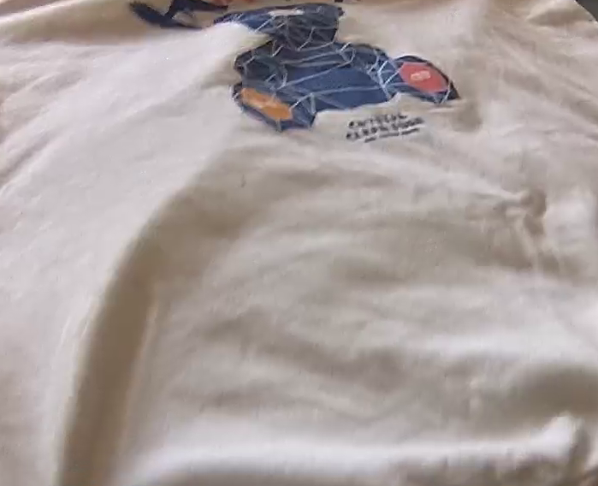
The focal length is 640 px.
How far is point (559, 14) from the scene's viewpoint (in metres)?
0.380

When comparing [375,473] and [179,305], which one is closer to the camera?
[375,473]

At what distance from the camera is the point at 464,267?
0.681ft

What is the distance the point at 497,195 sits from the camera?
0.235 metres

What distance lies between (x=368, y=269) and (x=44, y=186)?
11.9 cm

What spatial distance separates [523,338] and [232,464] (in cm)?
9.7

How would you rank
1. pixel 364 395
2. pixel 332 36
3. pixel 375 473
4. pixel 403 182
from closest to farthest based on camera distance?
pixel 375 473, pixel 364 395, pixel 403 182, pixel 332 36

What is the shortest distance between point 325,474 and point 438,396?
42mm

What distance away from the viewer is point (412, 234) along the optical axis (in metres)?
0.215

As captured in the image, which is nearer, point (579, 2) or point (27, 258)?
point (27, 258)

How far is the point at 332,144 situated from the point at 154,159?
68 mm

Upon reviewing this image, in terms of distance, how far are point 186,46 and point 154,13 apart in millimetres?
39

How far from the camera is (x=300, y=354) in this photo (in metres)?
0.177

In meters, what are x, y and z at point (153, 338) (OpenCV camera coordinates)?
(-0.041, 0.026, 0.176)

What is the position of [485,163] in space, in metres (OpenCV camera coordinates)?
(0.075, -0.034, 0.250)

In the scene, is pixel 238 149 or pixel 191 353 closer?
pixel 191 353

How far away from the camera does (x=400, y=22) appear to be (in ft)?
1.114

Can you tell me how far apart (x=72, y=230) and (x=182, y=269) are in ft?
0.139

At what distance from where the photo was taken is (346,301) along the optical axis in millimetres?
192

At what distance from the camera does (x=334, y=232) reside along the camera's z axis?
0.212 m

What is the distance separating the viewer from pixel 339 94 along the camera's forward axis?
278 mm

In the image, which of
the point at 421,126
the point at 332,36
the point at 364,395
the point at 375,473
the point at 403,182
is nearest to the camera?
the point at 375,473

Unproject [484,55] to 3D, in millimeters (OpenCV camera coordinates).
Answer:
(99, -104, 324)
